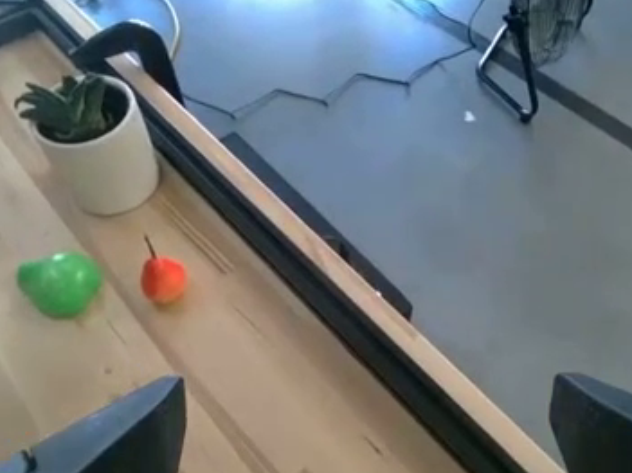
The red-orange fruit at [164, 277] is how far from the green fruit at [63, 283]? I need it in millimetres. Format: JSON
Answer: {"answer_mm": 72}
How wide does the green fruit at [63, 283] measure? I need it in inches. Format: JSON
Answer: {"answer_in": 2.1}
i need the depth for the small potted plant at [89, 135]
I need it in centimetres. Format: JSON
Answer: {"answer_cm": 41.3}
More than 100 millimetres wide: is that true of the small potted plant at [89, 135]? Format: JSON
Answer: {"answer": false}
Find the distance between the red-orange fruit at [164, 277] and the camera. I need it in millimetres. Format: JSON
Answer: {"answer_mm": 394}
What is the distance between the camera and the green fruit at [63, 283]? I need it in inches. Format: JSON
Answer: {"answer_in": 15.8}
